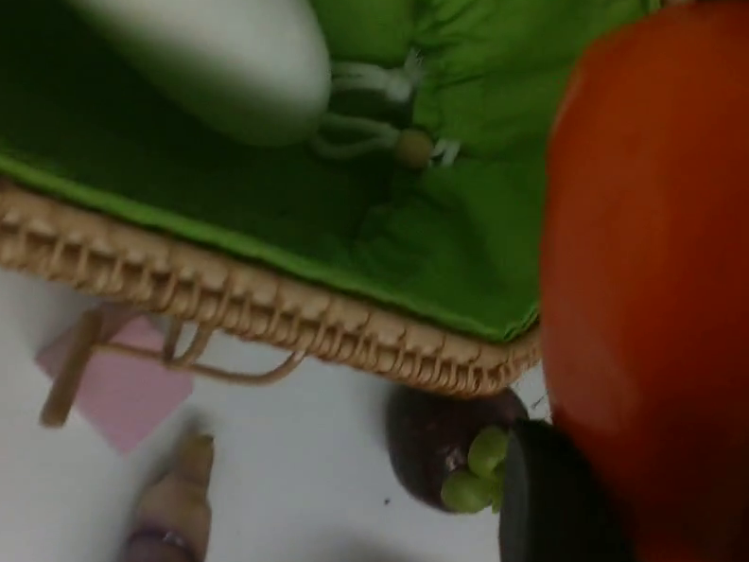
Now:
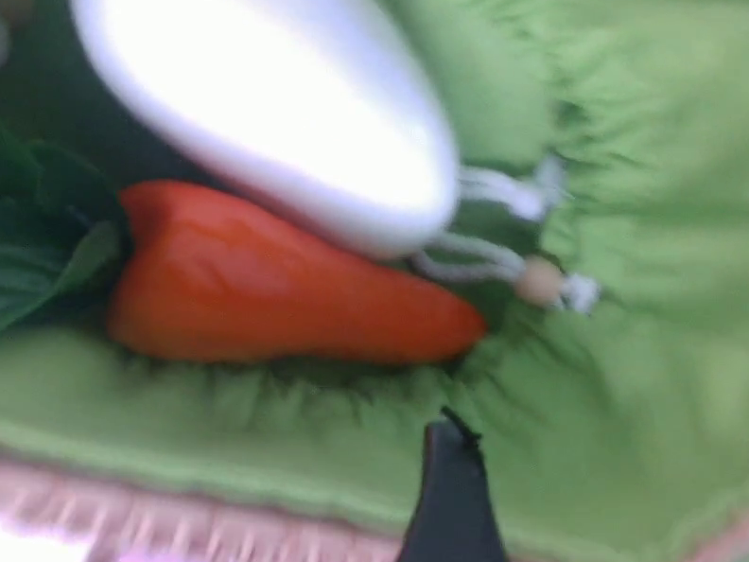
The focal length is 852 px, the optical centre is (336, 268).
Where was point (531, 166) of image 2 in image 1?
[400, 60]
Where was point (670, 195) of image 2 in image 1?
[504, 61]
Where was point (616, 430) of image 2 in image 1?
[482, 245]
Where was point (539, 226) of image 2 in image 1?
[410, 106]
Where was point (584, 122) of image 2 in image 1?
[432, 11]
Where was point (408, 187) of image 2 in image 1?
[295, 54]
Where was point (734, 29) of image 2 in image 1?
out of view
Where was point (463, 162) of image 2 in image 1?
[336, 55]
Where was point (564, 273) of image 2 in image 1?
[433, 140]
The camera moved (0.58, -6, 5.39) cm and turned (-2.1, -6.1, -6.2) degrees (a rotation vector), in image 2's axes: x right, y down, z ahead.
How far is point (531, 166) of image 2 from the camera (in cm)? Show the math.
In image 1: (400, 60)
Lens distortion: small
With the camera's turn undone = (400, 60) rotated by (2.1, 6.1, 6.2) degrees = (518, 37)
Parallax in y = 37 - 166 = -129 px
Pixels from centre = 37 - 268 = -231 px
Depth = (focal length · move down - pixels from centre · move ahead) / parallax = (852 · (-6) - (-231) · 5.39) / (-129) = (-5112 - (-1245.09)) / (-129) = -3866.91 / (-129) = 30.0 cm
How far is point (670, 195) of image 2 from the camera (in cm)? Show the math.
In image 1: (504, 61)
Lens distortion: small
With the camera's turn undone = (504, 61) rotated by (2.1, 6.1, 6.2) degrees = (627, 46)
Parallax in y = 46 - 195 = -149 px
Pixels from centre = 46 - 268 = -222 px
Depth = (focal length · move down - pixels from centre · move ahead) / parallax = (852 · (-6) - (-222) · 5.39) / (-149) = (-5112 - (-1196.58)) / (-149) = -3915.42 / (-149) = 26.3 cm
